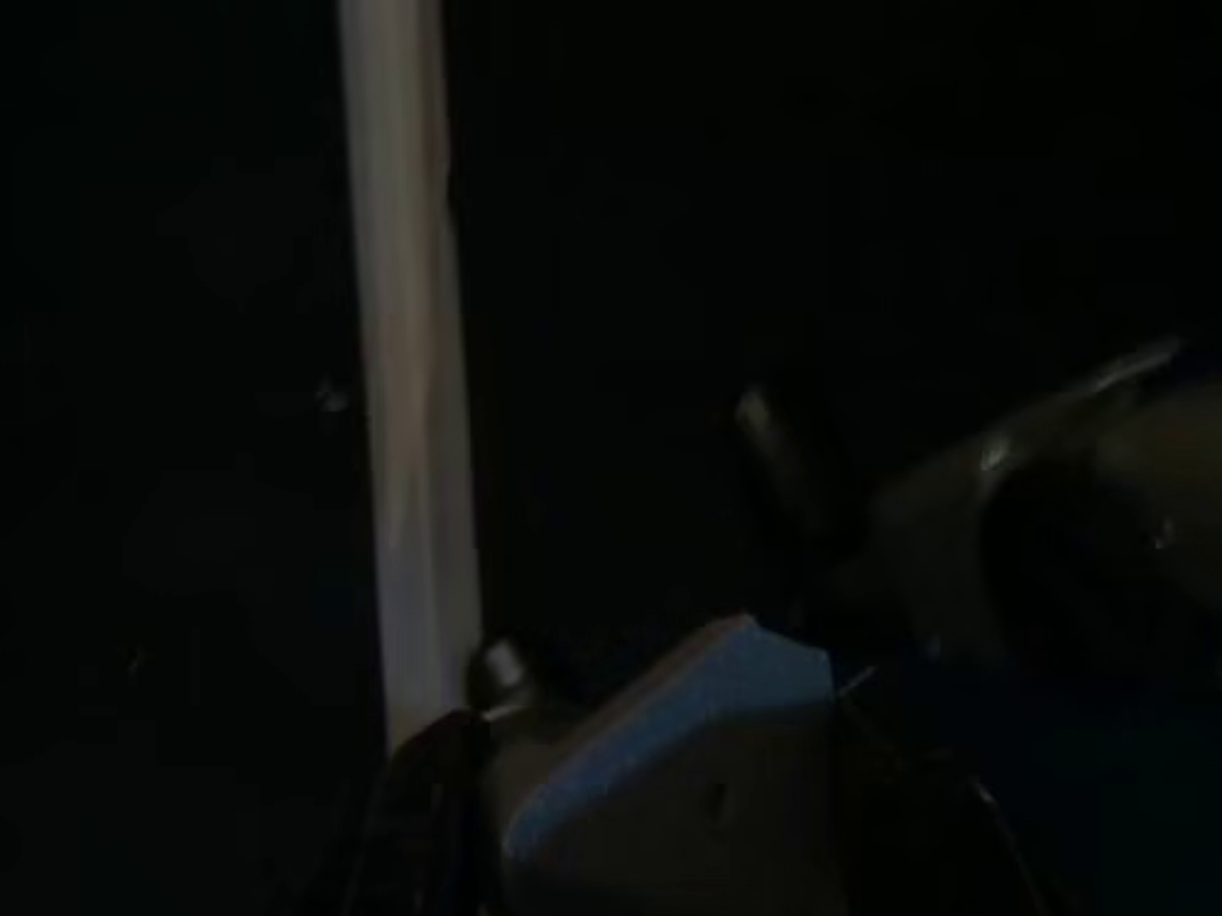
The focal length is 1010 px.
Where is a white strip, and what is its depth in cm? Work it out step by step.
Pixel: (393, 72)
Opposite edges: (365, 373), (461, 367)
Apparent size = sqrt((461 - 365)^2 + (373 - 367)^2) = 96 px
Real size ≈ 6.0 cm
Distance = focal length * real size / apparent size = 1010 * 6.0 / 96 = 63.1 cm
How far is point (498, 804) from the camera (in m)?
0.09
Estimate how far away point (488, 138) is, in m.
0.65
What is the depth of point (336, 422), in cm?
62.9
